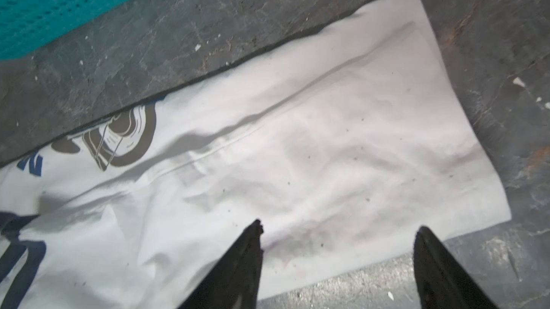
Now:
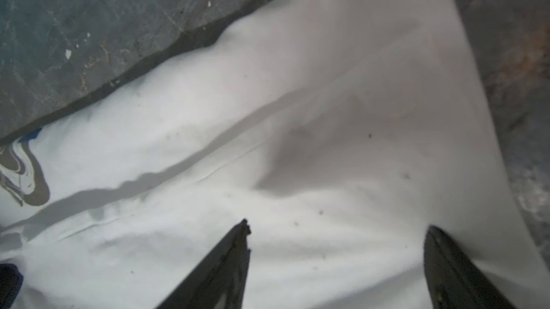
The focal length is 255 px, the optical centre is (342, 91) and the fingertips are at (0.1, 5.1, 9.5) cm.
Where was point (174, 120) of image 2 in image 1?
[279, 77]
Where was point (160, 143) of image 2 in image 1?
[267, 91]
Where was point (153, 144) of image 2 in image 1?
[261, 93]
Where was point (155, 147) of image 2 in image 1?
[262, 95]
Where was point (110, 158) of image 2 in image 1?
[221, 107]
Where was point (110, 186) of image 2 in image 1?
[210, 132]
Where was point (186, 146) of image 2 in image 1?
[287, 91]
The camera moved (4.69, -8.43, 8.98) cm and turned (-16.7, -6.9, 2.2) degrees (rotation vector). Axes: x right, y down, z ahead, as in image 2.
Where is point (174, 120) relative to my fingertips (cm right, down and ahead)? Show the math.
Match in image 1: (279, 77)
Lens distortion: small
Corrected for the turn = (279, 77) rotated by (16.7, 6.9, -2.2) degrees = (306, 2)
Parallax in x = 306 - 174 = 132 px
Pixels from centre = 306 - 342 = -36 px
Depth = (focal length * move right - pixels from centre * move ahead) / parallax = (255 * 4.69 - (-36) * 8.98) / 132 = (1195.95 - (-323.28)) / 132 = 1519.23 / 132 = 11.5 cm
Right of the camera = (x - centre x) * depth / focal length = (174 - 342) * 11.5 / 255 = -7.6 cm
Down from the camera = (y - centre y) * depth / focal length = (120 - 91) * 11.5 / 255 = 1.3 cm
Offset = (right, down, depth) - fingertips = (-7.6, 1.3, 11.5) - (0.1, 5.1, 9.5) = (-7.7, -3.8, 2.0) cm
Between the fingers? no
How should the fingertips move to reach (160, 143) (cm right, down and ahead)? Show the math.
Match in image 1: (267, 91)
Lens distortion: small
Corrected for the turn = (267, 91) rotated by (16.7, 6.9, -2.2) degrees = (296, 18)
Parallax in x = 296 - 160 = 136 px
Pixels from centre = 296 - 342 = -46 px
Depth = (focal length * move right - pixels from centre * move ahead) / parallax = (255 * 4.69 - (-46) * 8.98) / 136 = (1195.95 - (-413.08)) / 136 = 1609.03 / 136 = 11.8 cm
Right of the camera ≈ -8.4 cm
Down from the camera ≈ 2.2 cm
Offset = (right, down, depth) - fingertips = (-8.4, 2.2, 11.8) - (0.1, 5.1, 9.5) = (-8.5, -2.9, 2.3) cm
Between the fingers? no
